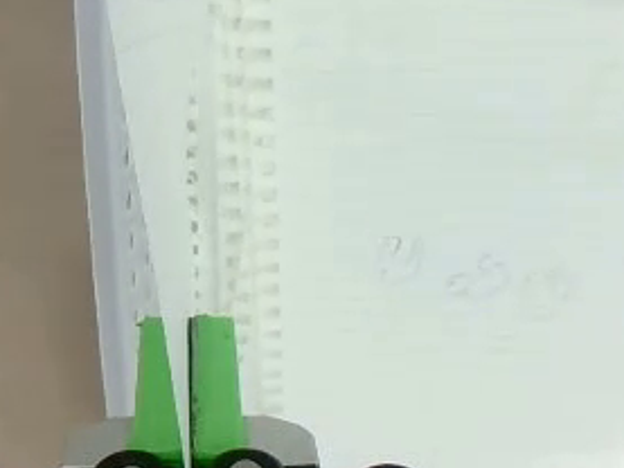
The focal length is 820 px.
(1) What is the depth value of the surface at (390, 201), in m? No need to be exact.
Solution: Roughly 0.24 metres
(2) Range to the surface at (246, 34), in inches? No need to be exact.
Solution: Roughly 9 inches
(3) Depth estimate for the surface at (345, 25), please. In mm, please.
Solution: Roughly 214 millimetres
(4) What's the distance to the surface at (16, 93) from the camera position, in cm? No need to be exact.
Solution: Roughly 26 centimetres
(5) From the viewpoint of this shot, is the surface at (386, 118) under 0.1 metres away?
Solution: No
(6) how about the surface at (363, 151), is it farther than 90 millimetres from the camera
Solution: Yes
